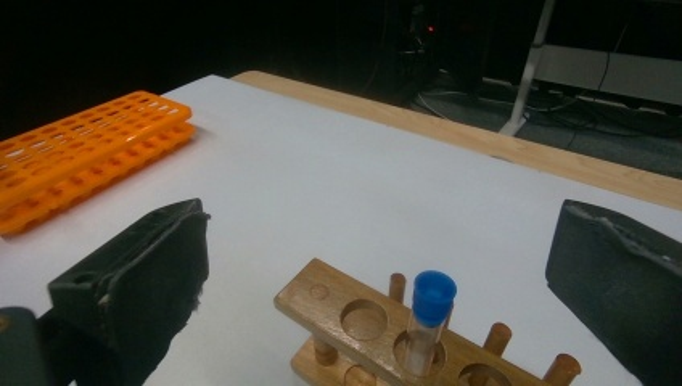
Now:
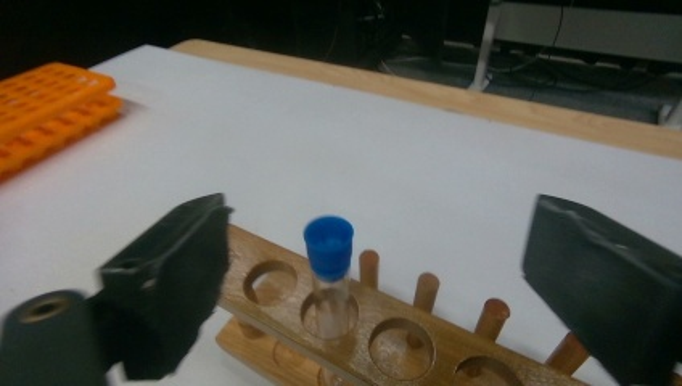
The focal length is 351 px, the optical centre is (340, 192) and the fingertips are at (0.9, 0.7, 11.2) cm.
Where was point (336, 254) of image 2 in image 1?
[441, 306]
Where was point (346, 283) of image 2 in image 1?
[440, 329]
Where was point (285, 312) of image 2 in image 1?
[380, 348]
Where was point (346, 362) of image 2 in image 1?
out of view
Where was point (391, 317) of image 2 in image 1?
[476, 362]
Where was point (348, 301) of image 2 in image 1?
[436, 344]
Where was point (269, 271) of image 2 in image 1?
[359, 308]
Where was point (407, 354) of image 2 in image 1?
out of view
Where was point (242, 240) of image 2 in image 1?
[332, 278]
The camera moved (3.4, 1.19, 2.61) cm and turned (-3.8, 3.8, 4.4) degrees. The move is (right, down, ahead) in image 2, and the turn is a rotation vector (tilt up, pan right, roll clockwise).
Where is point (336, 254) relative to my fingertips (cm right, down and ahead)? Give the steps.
In image 1: (441, 306)
Lens distortion: small
With the camera's turn undone = (441, 306) rotated by (3.8, -3.8, -4.4) degrees = (422, 272)
Disparity in x = 422 - 336 = 86 px
Pixels from centre = 422 - 340 = 82 px
Depth = (focal length * move right - pixels from centre * move ahead) / disparity = (351 * 3.4 - 82 * 2.61) / 86 = (1193.4 - 214.02) / 86 = 979.38 / 86 = 11.4 cm
Right of the camera = (x - centre x) * depth / focal length = (336 - 340) * 11.4 / 351 = -0.1 cm
Down from the camera = (y - centre y) * depth / focal length = (254 - 192) * 11.4 / 351 = 2.0 cm
From the fingertips = (right, down, depth) - fingertips = (-0.1, 2.0, 11.4) - (0.9, 0.7, 11.2) = (-1.0, 1.3, 0.2) cm
Is that point where the fingertips would close? maybe
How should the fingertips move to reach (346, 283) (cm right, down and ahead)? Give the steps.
In image 1: (440, 329)
Lens distortion: small
With the camera's turn undone = (440, 329) rotated by (3.8, -3.8, -4.4) degrees = (422, 294)
Disparity in x = 422 - 346 = 76 px
Pixels from centre = 422 - 340 = 82 px
Depth = (focal length * move right - pixels from centre * move ahead) / disparity = (351 * 3.4 - 82 * 2.61) / 76 = (1193.4 - 214.02) / 76 = 979.38 / 76 = 12.9 cm
Right of the camera = (x - centre x) * depth / focal length = (346 - 340) * 12.9 / 351 = 0.2 cm
Down from the camera = (y - centre y) * depth / focal length = (283 - 192) * 12.9 / 351 = 3.3 cm
From the fingertips = (right, down, depth) - fingertips = (0.2, 3.3, 12.9) - (0.9, 0.7, 11.2) = (-0.7, 2.6, 1.7) cm
Is that point where the fingertips would close? no
